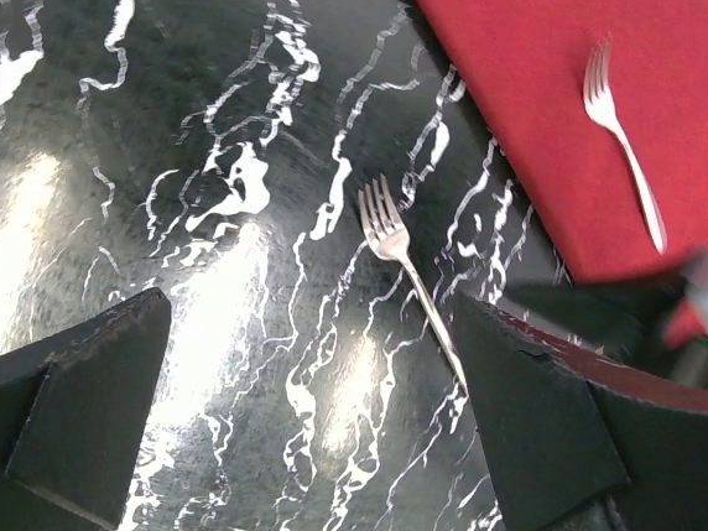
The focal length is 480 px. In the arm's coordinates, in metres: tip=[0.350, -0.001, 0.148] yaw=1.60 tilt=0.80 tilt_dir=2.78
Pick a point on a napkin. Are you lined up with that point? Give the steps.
Napkin: at (518, 8)
Spot straight below the gripper: (228, 239)
Error right in the picture ≈ 0.188 m
Error up in the picture ≈ 0.147 m
Picture right, in the arm's axes = (cos(yaw), sin(yaw)) = (cos(1.60), sin(1.60)) = (-0.029, 1.000)
Picture up, in the arm's axes = (-sin(yaw), cos(yaw)) = (-1.000, -0.029)
Move = error right × picture right + error up × picture up = 0.188 × (-0.029, 1.000) + 0.147 × (-1.000, -0.029) = (-0.152, 0.184) m
Goal = tip + move = (0.350, -0.001) + (-0.152, 0.184) = (0.198, 0.183) m
Distance to move = √((-0.152)² + 0.184²) = 0.239 m
Lined up (within 0.02 m)? 0.239 ≥ 0.02, so no
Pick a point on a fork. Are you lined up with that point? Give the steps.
Fork: at (599, 104)
Spot straight below the gripper: (228, 239)
Error right in the picture ≈ 0.272 m
Error up in the picture ≈ 0.090 m
Picture right, in the arm's axes = (cos(yaw), sin(yaw)) = (cos(1.60), sin(1.60)) = (-0.029, 1.000)
Picture up, in the arm's axes = (-sin(yaw), cos(yaw)) = (-1.000, -0.029)
Move = error right × picture right + error up × picture up = 0.272 × (-0.029, 1.000) + 0.090 × (-1.000, -0.029) = (-0.098, 0.269) m
Goal = tip + move = (0.350, -0.001) + (-0.098, 0.269) = (0.252, 0.268) m
Distance to move = √((-0.098)² + 0.269²) = 0.286 m
Lined up (within 0.02 m)? 0.286 ≥ 0.02, so no
